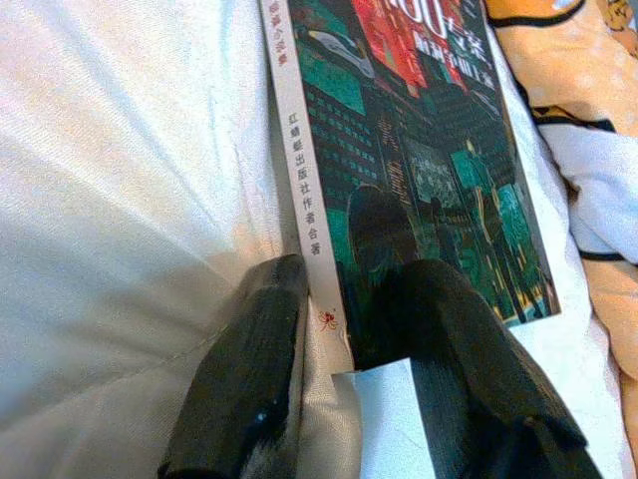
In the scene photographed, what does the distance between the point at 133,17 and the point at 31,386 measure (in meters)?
0.073

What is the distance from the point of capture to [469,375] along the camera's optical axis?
2.38 inches

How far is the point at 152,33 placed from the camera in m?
0.085

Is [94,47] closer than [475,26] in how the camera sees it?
Yes

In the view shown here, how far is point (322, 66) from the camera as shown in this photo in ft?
0.359

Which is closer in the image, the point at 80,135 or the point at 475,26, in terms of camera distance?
the point at 80,135

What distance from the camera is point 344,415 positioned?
9.2cm

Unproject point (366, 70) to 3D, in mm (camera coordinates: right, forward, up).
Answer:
(13, 123, 52)

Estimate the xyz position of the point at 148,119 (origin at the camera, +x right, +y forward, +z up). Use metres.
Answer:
(-0.036, 0.080, 0.024)

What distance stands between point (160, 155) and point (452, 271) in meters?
0.067

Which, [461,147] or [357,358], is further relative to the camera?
[461,147]

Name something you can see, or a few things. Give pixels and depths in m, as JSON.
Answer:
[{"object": "book", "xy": [420, 151], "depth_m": 0.133}]

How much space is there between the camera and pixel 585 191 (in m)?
0.243

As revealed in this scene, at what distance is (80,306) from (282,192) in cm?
5.3

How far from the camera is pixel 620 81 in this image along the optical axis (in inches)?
10.01

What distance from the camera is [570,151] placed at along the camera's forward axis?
246mm

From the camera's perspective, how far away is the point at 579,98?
0.244 m

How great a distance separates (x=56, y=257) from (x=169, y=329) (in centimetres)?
2.4
